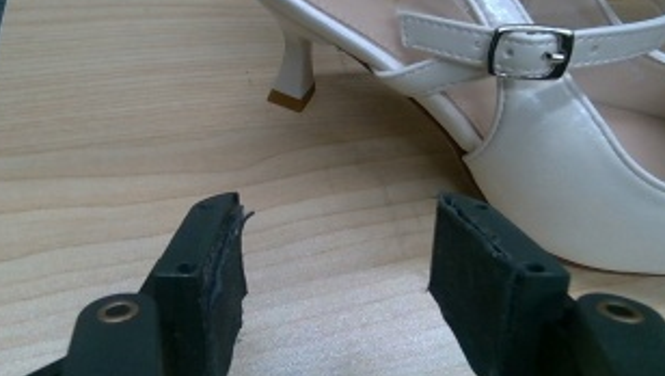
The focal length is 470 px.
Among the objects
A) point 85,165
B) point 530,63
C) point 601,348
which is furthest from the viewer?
point 85,165

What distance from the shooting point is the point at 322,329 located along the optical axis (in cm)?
14.3

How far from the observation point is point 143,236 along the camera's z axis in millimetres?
152

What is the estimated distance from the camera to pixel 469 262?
0.088 meters

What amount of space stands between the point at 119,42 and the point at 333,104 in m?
0.099

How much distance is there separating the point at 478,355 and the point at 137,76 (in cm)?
17.0

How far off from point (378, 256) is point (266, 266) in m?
0.038

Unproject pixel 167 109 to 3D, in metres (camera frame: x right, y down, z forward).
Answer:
(-0.066, -0.032, 0.184)

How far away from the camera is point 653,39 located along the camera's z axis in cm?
12.9

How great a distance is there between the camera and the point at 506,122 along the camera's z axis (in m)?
0.136

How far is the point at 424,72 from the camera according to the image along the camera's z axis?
0.134 metres

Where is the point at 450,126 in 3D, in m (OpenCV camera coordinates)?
(0.036, -0.019, 0.148)

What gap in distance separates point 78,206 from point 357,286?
3.90 inches

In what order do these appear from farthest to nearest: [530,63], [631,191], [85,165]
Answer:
[85,165], [631,191], [530,63]

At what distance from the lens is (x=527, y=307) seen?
0.075m

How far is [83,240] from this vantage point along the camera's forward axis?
5.82 inches

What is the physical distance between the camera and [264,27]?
0.219 metres

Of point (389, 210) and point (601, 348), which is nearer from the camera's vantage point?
point (601, 348)

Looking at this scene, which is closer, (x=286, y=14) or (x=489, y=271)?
(x=489, y=271)

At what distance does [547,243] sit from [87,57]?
0.633ft

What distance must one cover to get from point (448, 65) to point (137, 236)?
0.110 metres

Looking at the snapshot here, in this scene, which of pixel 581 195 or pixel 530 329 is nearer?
pixel 530 329

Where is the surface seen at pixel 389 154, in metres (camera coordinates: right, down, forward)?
(0.022, -0.013, 0.185)
